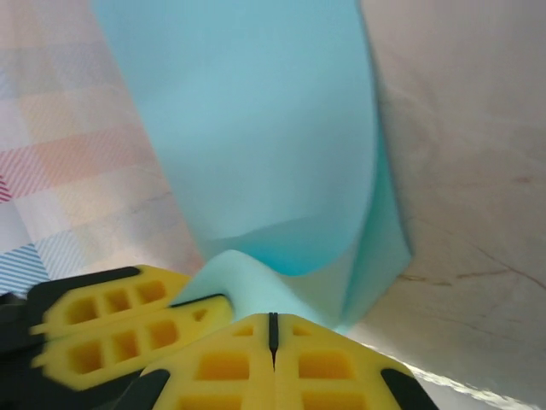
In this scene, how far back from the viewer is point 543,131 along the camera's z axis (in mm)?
51

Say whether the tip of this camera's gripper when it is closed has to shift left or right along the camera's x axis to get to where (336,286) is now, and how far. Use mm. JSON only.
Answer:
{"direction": "right", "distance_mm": 17}

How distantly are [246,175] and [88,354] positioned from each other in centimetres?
7.8

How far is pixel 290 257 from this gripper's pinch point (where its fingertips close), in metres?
0.023

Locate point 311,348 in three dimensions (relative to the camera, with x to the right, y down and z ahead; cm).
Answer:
(0.9, 3.0, 7.0)

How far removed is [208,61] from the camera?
9.8 centimetres

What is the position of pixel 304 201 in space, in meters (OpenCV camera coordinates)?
(0.010, -0.001, 0.091)

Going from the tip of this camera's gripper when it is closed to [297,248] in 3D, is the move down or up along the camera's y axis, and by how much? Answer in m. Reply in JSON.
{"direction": "up", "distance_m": 0.023}

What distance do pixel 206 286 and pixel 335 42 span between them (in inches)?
3.77

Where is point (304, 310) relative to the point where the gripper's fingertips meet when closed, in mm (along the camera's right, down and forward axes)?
(10, -2, 14)

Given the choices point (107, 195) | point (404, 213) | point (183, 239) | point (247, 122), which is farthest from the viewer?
point (107, 195)

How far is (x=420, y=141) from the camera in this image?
0.064 meters

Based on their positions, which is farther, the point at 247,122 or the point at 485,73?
the point at 247,122

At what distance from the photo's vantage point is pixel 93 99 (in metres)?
0.168

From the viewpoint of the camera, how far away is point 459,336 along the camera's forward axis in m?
0.073

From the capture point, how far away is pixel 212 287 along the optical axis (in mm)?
129

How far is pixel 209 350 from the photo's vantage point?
7.0 cm

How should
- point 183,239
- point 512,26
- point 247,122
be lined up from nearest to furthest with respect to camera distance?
point 512,26 < point 247,122 < point 183,239

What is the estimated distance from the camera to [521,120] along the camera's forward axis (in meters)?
0.052

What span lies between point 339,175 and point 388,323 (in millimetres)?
40

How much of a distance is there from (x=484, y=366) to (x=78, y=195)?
0.270 metres

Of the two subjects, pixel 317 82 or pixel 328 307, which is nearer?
pixel 317 82

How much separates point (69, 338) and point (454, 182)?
119 millimetres

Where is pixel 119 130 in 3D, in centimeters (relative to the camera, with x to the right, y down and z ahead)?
(-7.1, -3.6, 15.9)

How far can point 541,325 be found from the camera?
61 millimetres

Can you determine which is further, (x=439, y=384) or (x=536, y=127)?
(x=439, y=384)
